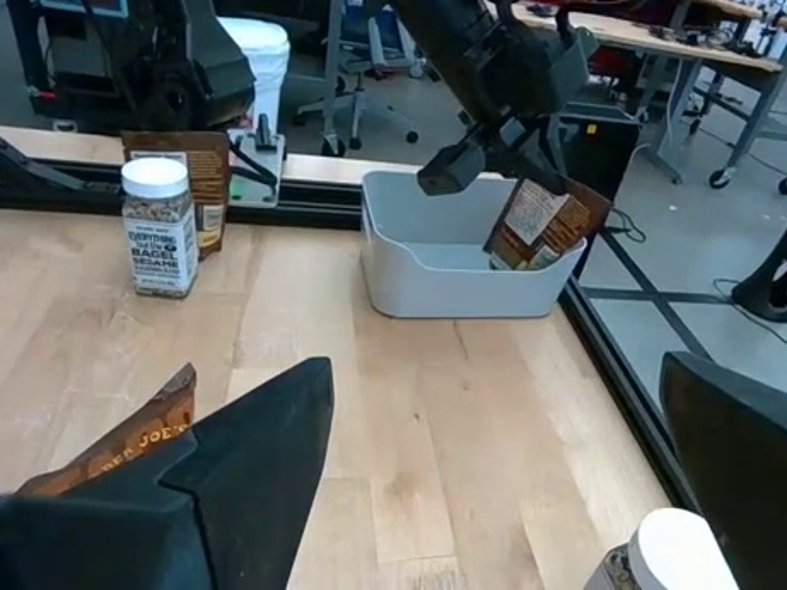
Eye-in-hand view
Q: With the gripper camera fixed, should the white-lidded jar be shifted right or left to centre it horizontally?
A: right
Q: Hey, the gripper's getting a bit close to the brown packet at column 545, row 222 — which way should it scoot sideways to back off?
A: left
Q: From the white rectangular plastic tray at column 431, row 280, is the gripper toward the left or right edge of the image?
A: right
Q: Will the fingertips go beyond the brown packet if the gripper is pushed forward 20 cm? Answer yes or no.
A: no
